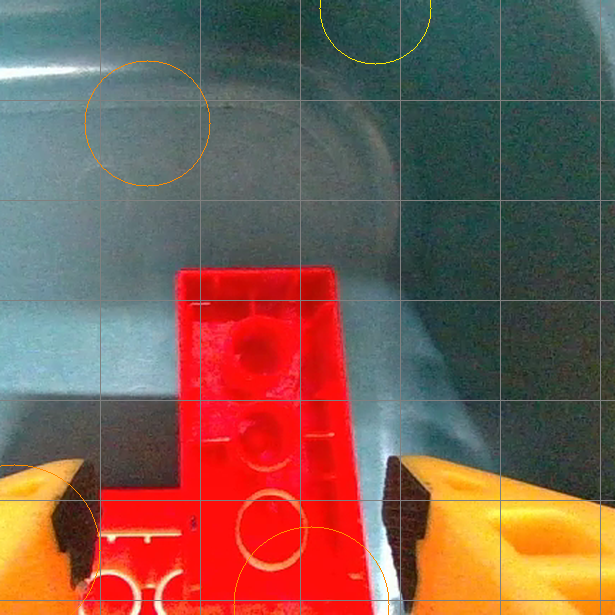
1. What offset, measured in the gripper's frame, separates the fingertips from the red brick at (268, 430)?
0.5 cm to the right, then 0.4 cm up, then 0.9 cm forward
